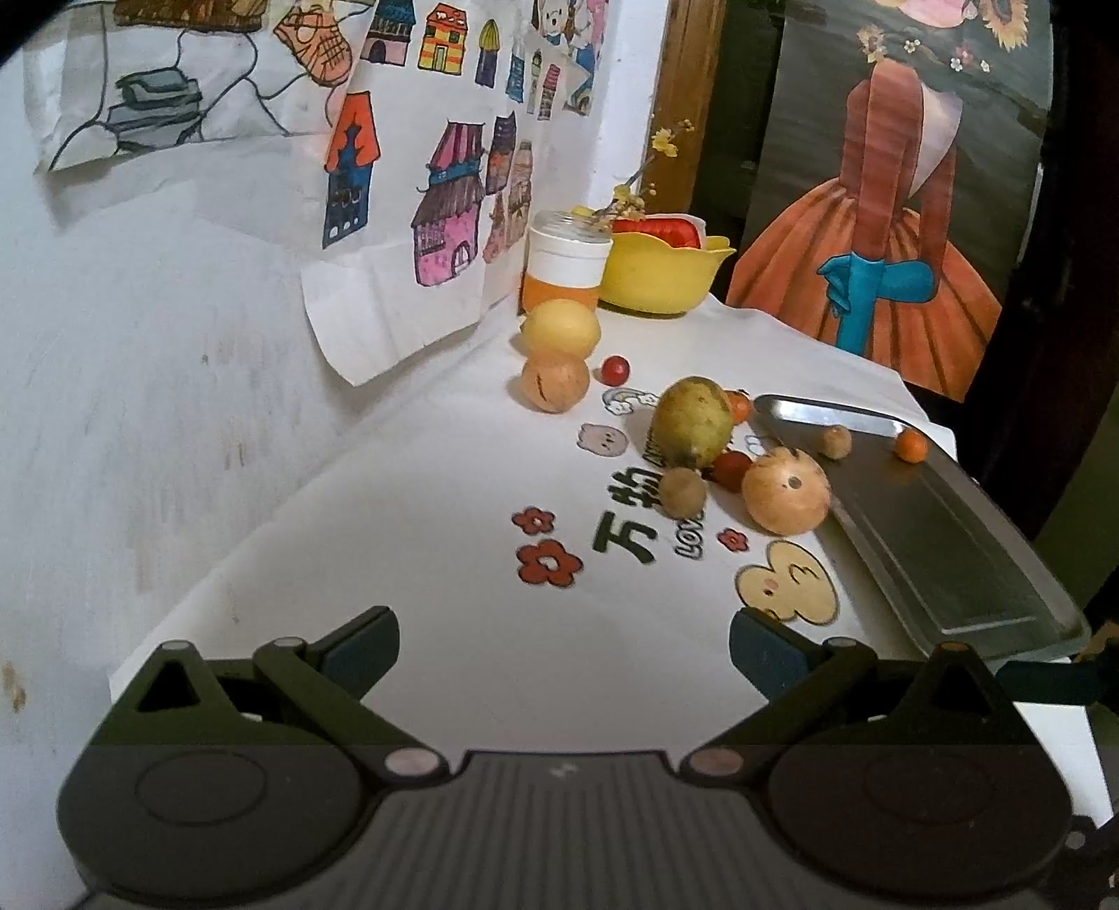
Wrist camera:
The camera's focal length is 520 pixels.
(1) Does the small brown fruit at (682, 488) come in narrower than 60 millimetres?
Solution: Yep
(2) Keeping the small brown fruit at (682, 488) where it is, which way must the metal tray at (957, 573) be moved to reach it, right or left?
Solution: Left
(3) Going from the small orange fruit at (910, 446) to the small brown fruit at (682, 488), what are the camera-frame left/right, up/down and forward/back distances? Answer in millimetres. No need to be exact.
Solution: 242 millimetres to the left, 36 millimetres down and 108 millimetres back
